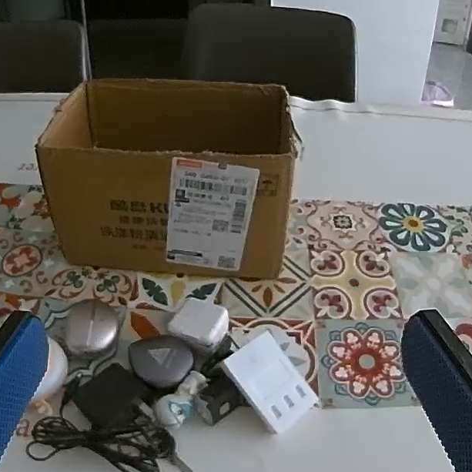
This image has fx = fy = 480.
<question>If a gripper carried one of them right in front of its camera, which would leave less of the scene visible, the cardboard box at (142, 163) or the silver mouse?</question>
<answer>The cardboard box.</answer>
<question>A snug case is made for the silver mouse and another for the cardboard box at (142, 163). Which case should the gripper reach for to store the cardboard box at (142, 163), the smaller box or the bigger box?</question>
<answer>The bigger box.</answer>
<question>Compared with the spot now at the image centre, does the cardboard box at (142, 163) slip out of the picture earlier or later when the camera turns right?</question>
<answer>Earlier.</answer>
